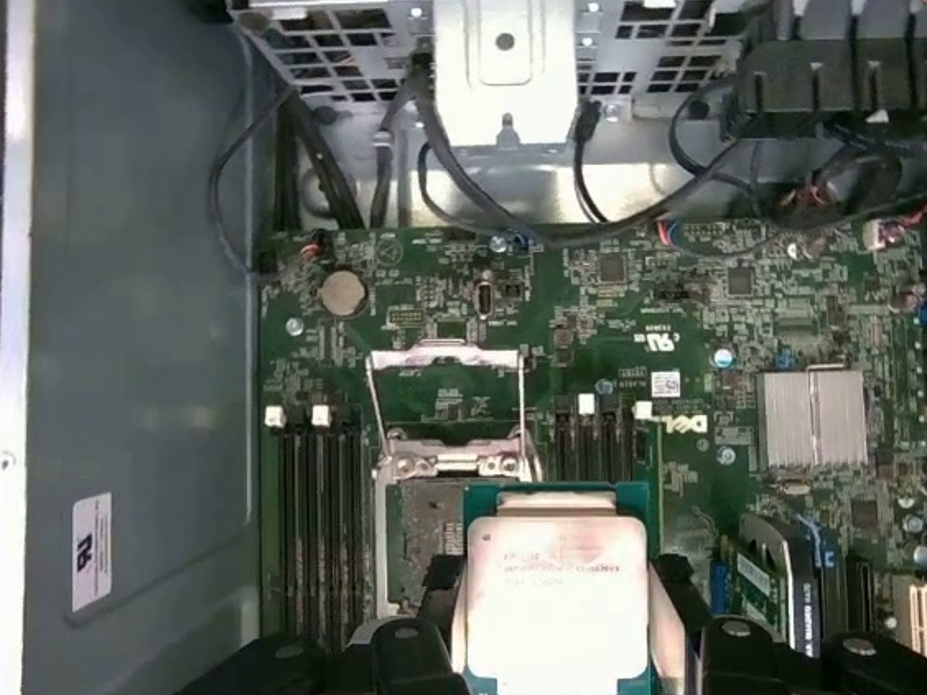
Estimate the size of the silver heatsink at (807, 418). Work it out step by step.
Physical span ≈ 4.5 cm
Opposite edges: (763, 420), (865, 416)
Span in pixels = sqrt((865 - 763)^2 + (420 - 416)^2) = 102 px
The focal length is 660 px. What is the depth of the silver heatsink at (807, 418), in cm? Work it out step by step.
Depth = focal length * physical span / span in pixels = 660 * 4.5 / 102 = 29.1 cm
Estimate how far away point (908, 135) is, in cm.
24.2
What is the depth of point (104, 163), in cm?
19.1
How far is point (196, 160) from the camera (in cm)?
25.0
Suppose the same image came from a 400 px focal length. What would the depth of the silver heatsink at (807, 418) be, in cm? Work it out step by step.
Depth = focal length * physical span / span in pixels = 400 * 4.5 / 102 = 17.6 cm
